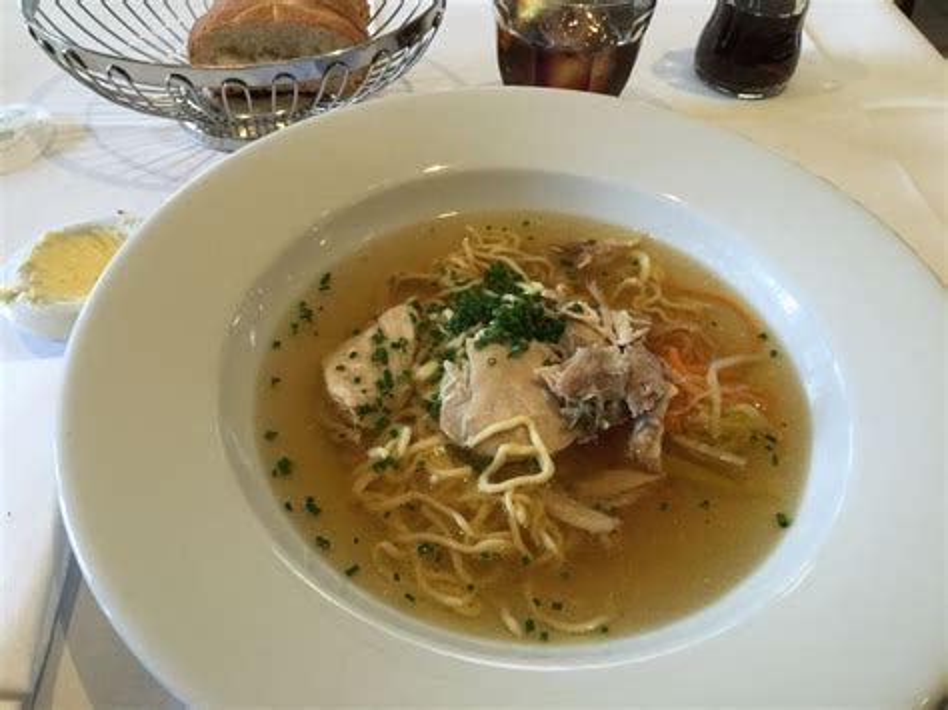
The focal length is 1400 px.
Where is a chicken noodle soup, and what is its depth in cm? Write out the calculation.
Pixel: (531, 427)
Opposite edges: (263, 387), (803, 467)
Span in the image = √((803 - 263)² + (467 - 387)²) = 546 px
True span ≈ 17.7 cm
Depth = focal length × true span / span in the image = 1400 × 17.7 / 546 = 45.4 cm
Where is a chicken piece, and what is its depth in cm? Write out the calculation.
Pixel: (501, 399)
Opposite edges: (443, 383), (575, 433)
Span in the image = √((575 - 443)² + (433 - 383)²) = 141 px
True span ≈ 4.6 cm
Depth = focal length × true span / span in the image = 1400 × 4.6 / 141 = 45.7 cm
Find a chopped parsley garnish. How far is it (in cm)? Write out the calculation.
Pixel: (503, 313)
Opposite edges: (451, 299), (563, 329)
Span in the image = √((563 - 451)² + (329 - 299)²) = 116 px
True span ≈ 3.9 cm
Depth = focal length × true span / span in the image = 1400 × 3.9 / 116 = 47.1 cm
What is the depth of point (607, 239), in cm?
51.5
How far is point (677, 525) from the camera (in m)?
0.44
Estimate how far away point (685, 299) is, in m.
0.50
